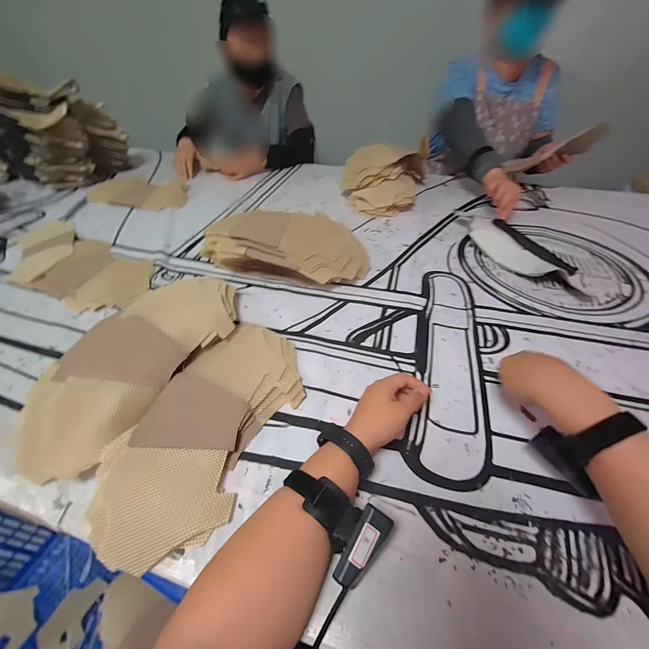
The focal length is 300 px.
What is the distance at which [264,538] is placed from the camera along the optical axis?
260mm

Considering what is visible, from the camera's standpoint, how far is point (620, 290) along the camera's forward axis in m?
0.603

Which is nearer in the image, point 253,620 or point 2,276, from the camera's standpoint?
point 253,620

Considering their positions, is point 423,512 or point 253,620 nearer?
point 253,620

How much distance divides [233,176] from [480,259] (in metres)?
0.880

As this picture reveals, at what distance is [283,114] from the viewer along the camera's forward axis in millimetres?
1210

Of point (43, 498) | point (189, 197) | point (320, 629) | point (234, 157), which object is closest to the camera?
point (320, 629)

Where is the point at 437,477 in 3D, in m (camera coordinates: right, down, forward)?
(0.138, 0.187, 0.361)

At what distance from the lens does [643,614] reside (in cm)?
27.5

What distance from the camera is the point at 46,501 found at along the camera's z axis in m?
0.351

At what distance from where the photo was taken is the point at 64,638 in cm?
84.0

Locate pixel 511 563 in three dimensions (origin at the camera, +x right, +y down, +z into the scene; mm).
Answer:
(192, 245, 304)

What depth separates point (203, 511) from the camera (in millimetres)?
332

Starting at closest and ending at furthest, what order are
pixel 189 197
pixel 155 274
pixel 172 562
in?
pixel 172 562 → pixel 155 274 → pixel 189 197

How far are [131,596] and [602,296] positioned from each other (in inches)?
49.88

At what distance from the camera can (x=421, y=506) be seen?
0.339 m

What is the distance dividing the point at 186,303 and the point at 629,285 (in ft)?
2.889

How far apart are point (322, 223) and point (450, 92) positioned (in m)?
0.917

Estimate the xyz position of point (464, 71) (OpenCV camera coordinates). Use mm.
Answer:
(478, -867, 1011)

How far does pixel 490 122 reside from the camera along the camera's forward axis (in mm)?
1093

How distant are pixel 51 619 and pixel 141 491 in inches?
40.50

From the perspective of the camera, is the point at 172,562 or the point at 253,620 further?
the point at 172,562

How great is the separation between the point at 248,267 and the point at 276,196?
41.6 cm
